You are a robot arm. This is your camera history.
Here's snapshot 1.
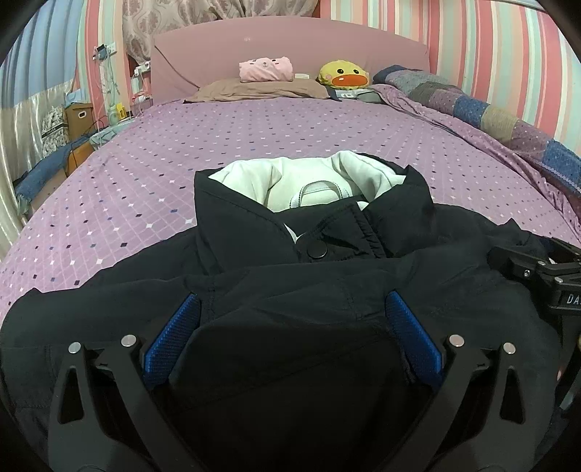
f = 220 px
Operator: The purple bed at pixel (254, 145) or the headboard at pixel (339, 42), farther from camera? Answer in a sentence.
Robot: As for the purple bed at pixel (254, 145) and the headboard at pixel (339, 42), the farther away is the headboard.
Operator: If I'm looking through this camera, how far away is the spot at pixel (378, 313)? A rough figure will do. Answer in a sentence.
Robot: From the viewpoint of this photo, the spot at pixel (378, 313) is 4 inches away.
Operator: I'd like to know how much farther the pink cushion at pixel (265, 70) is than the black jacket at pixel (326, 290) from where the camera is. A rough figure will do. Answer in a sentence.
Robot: From the camera, the pink cushion at pixel (265, 70) is more distant than the black jacket at pixel (326, 290) by 31 inches.
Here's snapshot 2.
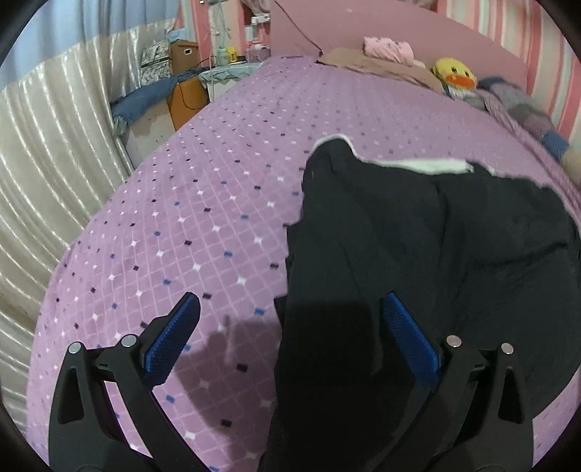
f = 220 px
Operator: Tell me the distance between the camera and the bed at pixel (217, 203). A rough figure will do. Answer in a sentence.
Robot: The distance from the camera to the bed at pixel (217, 203) is 9 inches.
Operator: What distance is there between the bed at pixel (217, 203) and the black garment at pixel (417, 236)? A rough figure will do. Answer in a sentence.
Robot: The estimated distance from the black garment at pixel (417, 236) to the bed at pixel (217, 203) is 8 inches.
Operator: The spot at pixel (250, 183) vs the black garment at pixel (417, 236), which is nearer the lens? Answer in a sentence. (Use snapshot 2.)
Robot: Between the black garment at pixel (417, 236) and the spot at pixel (250, 183), the nearer to the camera turns out to be the black garment at pixel (417, 236).
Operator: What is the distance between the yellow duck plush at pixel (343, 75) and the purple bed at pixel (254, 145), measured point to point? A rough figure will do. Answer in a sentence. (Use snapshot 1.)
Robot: Measured in 3D, the distance from the yellow duck plush at pixel (343, 75) to the purple bed at pixel (254, 145) is 37 inches.
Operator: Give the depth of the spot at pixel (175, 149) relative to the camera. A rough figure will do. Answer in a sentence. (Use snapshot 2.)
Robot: The camera is separated from the spot at pixel (175, 149) by 13 inches.
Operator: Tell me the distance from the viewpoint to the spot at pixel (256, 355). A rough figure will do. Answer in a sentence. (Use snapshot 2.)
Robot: Relative to the camera, the spot at pixel (256, 355) sits at a depth of 5 inches.
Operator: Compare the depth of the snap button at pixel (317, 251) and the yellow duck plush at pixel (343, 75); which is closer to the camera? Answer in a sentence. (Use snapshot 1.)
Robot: The snap button at pixel (317, 251) and the yellow duck plush at pixel (343, 75) differ in depth, and the closer of them is the snap button.
